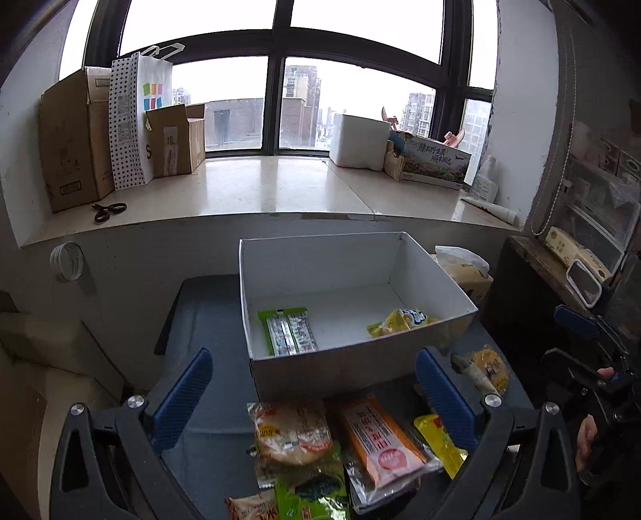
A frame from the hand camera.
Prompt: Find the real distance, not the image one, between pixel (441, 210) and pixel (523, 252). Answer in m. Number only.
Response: 0.289

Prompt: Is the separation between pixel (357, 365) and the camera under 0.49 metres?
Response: Yep

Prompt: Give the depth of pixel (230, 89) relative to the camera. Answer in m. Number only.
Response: 0.665

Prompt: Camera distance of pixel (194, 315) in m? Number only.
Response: 0.379

